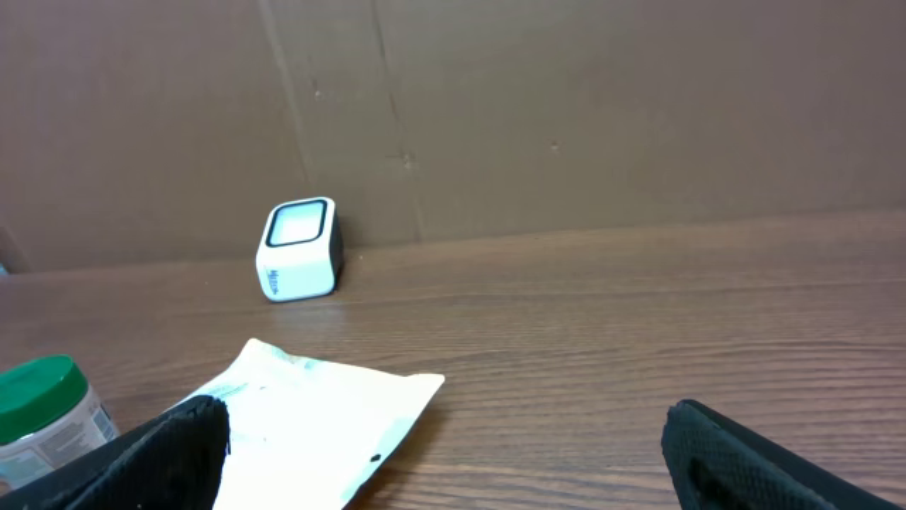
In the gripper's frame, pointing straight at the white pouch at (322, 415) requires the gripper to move down.
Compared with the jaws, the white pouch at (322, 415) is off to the left.
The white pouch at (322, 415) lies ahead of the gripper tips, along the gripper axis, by 0.180 metres.
